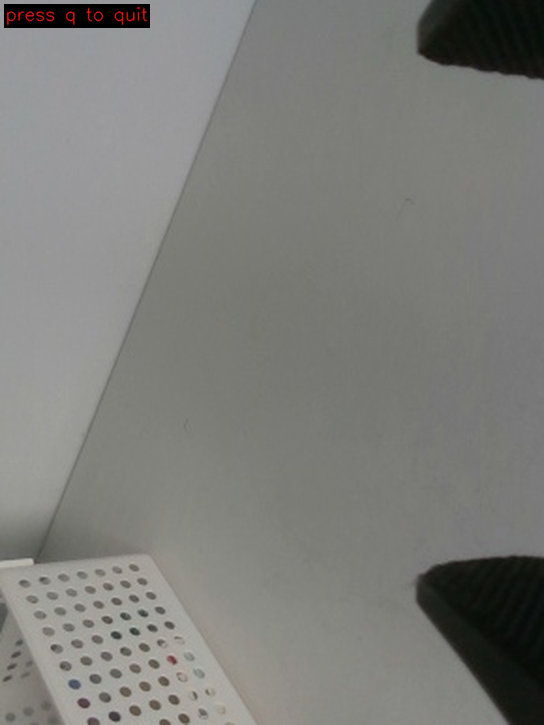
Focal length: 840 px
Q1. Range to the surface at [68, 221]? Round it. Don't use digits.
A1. sixty-four centimetres

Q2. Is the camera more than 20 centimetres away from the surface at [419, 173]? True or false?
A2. true

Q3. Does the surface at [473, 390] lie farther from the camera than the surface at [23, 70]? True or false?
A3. false

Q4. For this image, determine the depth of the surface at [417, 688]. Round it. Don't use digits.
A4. fifty-one centimetres

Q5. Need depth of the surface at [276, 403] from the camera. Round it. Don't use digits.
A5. sixty-one centimetres

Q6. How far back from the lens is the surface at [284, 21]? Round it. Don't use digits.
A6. sixty-one centimetres

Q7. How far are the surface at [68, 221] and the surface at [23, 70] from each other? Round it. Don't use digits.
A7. twelve centimetres

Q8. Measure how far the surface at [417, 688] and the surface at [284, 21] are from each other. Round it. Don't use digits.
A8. forty-five centimetres

